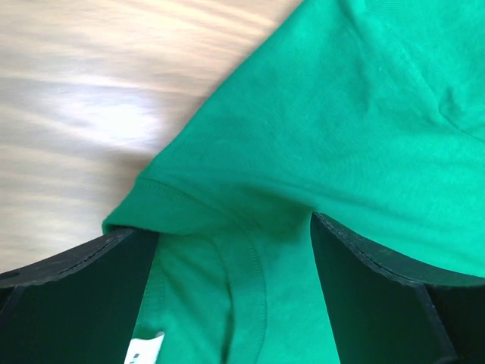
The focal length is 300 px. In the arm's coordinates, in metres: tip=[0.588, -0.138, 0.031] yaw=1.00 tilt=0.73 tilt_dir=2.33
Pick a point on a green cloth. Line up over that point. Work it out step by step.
Green cloth: at (349, 120)
Where the gripper would land: (232, 218)
Gap right in the picture ≈ 0.056 m
Gap up in the picture ≈ 0.048 m
Picture right, in the arm's axes = (cos(yaw), sin(yaw)) = (cos(1.00), sin(1.00)) = (0.540, 0.841)
Picture up, in the arm's axes = (-sin(yaw), cos(yaw)) = (-0.841, 0.540)
Move = gap right · picture right + gap up · picture up = 0.056 · (0.540, 0.841) + 0.048 · (-0.841, 0.540) = (-0.010, 0.073) m
Goal = tip + move = (0.588, -0.138) + (-0.010, 0.073) = (0.578, -0.065) m
Distance to move = √((-0.010)² + 0.073²) = 0.074 m
Lined up before the move (within 0.02 m)? 0.074 ≥ 0.02, so no
